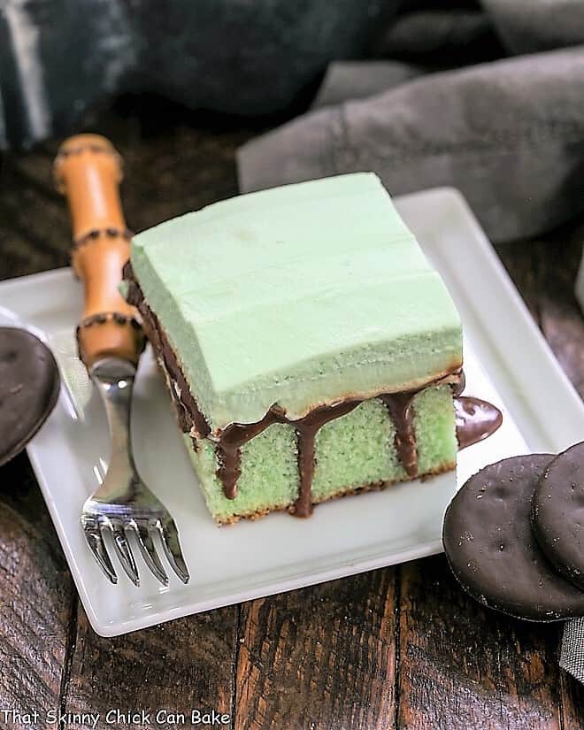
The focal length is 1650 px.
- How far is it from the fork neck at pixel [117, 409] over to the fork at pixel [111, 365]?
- 0.014 metres
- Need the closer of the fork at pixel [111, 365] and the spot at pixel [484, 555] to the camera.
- the spot at pixel [484, 555]
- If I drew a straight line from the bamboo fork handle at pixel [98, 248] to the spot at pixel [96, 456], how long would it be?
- 0.069 metres
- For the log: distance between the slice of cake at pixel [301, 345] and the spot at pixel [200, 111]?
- 0.200 metres
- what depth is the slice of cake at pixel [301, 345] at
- 0.412 metres
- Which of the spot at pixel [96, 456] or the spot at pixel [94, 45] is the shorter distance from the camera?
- the spot at pixel [96, 456]
